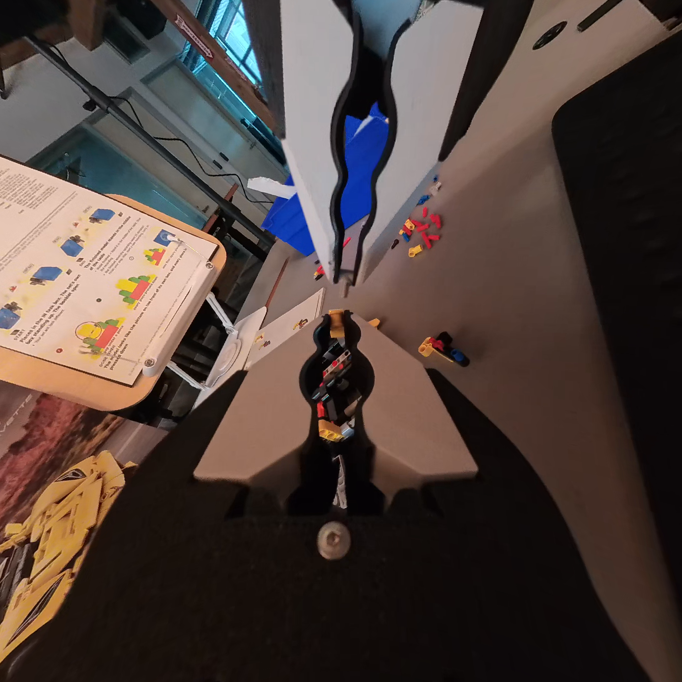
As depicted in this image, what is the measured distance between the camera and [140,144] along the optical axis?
3810 millimetres

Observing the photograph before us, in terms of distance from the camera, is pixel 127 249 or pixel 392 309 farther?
pixel 127 249

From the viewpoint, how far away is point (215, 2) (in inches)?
171.56

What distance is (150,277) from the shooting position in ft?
1.533

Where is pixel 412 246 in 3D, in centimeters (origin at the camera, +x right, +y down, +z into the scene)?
(8.4, -11.0, 33.3)

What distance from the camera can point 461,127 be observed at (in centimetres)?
10.4

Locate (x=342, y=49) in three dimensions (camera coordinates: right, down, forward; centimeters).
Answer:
(0.1, -9.8, 9.6)

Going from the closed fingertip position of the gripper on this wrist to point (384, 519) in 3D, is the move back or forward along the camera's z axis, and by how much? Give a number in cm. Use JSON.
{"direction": "back", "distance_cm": 10.0}

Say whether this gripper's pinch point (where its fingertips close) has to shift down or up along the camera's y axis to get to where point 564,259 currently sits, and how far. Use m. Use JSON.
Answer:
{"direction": "up", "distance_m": 0.041}

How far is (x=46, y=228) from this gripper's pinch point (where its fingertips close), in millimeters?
560

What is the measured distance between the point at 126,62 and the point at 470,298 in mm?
5997

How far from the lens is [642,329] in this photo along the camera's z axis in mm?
133

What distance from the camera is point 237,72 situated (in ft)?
11.329

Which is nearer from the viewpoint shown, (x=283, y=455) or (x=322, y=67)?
(x=283, y=455)

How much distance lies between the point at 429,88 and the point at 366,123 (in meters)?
0.316

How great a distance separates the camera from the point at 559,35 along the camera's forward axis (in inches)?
13.29

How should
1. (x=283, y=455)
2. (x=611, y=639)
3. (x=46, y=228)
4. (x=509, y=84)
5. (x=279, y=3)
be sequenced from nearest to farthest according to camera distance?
(x=611, y=639) → (x=283, y=455) → (x=279, y=3) → (x=509, y=84) → (x=46, y=228)

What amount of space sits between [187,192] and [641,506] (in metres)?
5.185

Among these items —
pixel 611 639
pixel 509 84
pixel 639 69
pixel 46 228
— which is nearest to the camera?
pixel 611 639

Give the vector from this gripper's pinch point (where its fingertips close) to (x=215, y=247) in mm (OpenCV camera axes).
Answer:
(-232, -159, 377)

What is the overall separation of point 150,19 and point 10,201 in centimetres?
606.4

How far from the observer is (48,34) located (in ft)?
10.683

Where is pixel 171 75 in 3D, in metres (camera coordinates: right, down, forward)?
(-2.592, -4.067, 4.382)

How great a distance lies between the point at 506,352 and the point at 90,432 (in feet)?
1.486

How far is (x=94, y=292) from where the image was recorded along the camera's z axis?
431 mm

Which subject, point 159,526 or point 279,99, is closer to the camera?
point 159,526

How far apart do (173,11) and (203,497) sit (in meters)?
5.029
